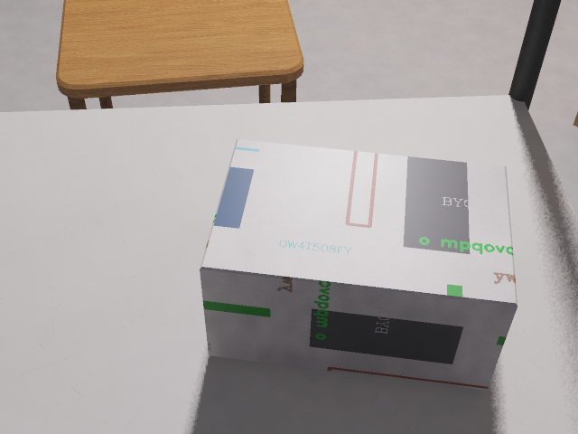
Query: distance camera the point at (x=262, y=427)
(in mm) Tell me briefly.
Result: Somewhere near 316 mm.
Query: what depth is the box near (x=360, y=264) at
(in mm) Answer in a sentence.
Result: Its depth is about 299 mm.
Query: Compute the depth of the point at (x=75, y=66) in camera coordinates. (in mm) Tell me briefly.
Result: Somewhere near 1374 mm.
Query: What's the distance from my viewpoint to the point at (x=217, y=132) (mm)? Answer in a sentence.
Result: I'd estimate 445 mm.
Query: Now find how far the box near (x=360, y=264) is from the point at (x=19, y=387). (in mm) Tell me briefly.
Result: Close to 154 mm.
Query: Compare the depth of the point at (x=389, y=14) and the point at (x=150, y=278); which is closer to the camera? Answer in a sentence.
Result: The nearer one is the point at (x=150, y=278).
